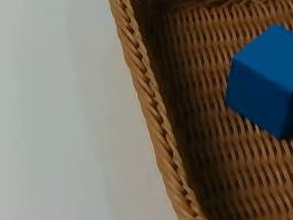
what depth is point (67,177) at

48.7 cm

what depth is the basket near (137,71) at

46.8 cm

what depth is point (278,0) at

60.6 cm

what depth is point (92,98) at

53.7 cm

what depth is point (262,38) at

49.4 cm

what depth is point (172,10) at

59.3 cm

